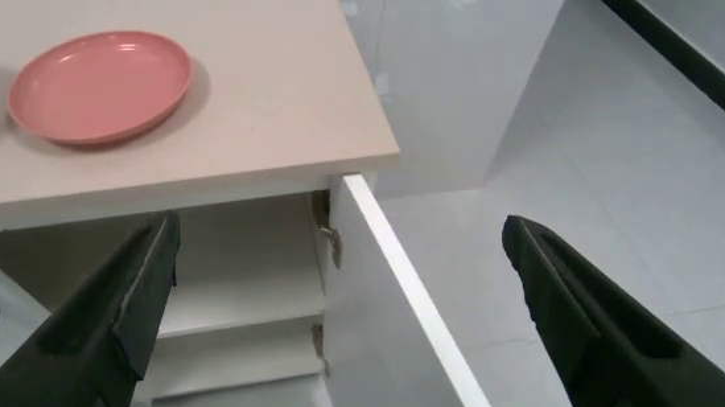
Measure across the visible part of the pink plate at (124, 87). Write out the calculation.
Real span: about 16.7 cm
Edges: (11, 87), (186, 87)
Span in the image = 186 - 11 = 175 px
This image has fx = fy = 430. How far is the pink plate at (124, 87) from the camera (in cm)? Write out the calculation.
Distance = focal length * real span / span in the image = 430 * 16.7 / 175 = 41.0 cm
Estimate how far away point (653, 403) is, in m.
0.069
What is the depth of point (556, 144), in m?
1.399
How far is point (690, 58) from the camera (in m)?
1.530
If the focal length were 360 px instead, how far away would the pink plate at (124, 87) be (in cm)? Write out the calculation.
Distance = focal length * real span / span in the image = 360 * 16.7 / 175 = 34.4 cm
